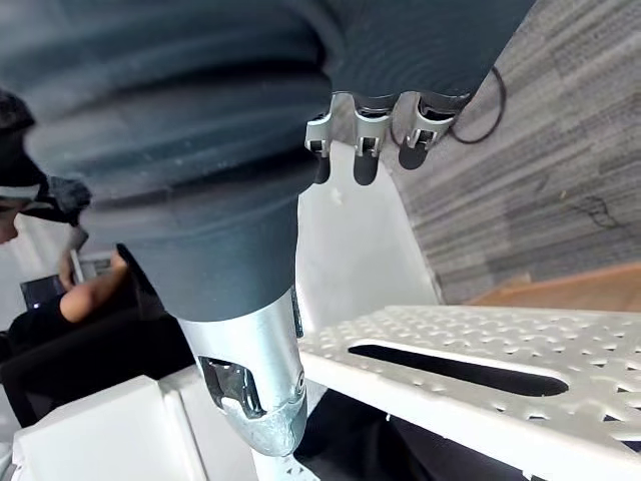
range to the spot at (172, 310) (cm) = 6.6
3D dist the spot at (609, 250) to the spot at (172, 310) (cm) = 64.0
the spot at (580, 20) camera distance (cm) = 43.9
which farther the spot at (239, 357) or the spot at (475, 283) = spot at (475, 283)
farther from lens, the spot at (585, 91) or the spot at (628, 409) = spot at (585, 91)
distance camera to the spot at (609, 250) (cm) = 46.9
